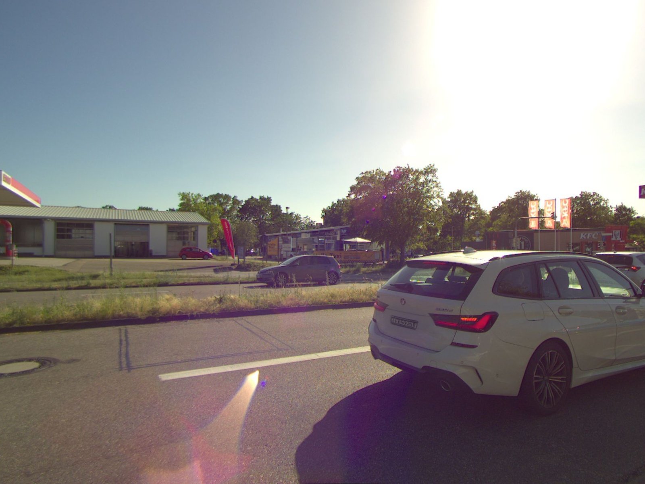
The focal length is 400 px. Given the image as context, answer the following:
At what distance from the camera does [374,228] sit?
3104 centimetres

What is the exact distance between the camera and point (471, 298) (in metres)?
3.32

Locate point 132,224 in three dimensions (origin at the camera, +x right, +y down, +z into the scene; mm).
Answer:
(-24253, -2192, 52670)

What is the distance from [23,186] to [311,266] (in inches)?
1152

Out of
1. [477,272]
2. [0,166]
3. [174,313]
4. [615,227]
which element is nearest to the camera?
[477,272]

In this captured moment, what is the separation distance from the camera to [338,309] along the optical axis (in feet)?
29.6

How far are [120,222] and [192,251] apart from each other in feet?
34.4

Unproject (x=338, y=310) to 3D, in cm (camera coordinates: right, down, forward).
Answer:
(37, 147, 882)

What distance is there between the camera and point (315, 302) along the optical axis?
9.50 m

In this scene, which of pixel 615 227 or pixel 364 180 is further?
pixel 615 227

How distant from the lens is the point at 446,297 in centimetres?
337

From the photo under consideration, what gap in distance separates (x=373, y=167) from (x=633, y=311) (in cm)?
3029

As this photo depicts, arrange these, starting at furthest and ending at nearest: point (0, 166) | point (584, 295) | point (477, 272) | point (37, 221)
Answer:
point (37, 221) → point (0, 166) → point (584, 295) → point (477, 272)

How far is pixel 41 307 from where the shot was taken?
7.60 meters

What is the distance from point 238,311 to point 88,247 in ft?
163

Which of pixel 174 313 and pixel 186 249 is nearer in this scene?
pixel 174 313

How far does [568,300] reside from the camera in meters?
3.74

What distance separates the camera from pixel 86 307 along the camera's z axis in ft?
25.2

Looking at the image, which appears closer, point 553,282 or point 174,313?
point 553,282

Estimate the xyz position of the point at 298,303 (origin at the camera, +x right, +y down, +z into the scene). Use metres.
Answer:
(-0.55, 1.37, 9.29)

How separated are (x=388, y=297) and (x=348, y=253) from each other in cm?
3231

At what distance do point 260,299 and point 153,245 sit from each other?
160 feet

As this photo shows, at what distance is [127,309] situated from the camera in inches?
313
